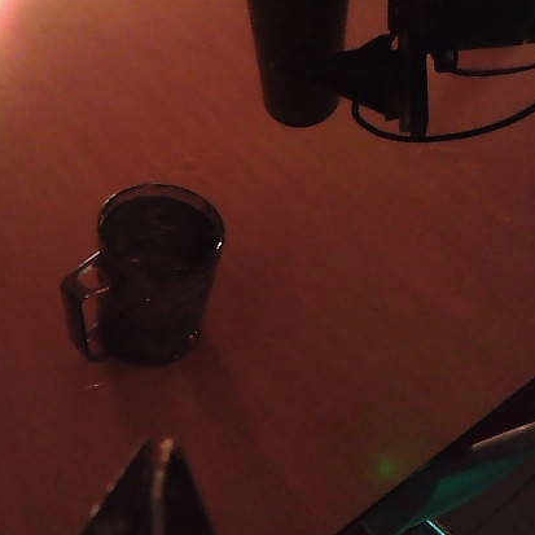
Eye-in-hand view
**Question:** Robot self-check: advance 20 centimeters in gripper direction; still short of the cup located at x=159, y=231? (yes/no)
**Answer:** Yes.

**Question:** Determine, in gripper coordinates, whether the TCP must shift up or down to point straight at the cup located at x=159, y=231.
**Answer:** Down.

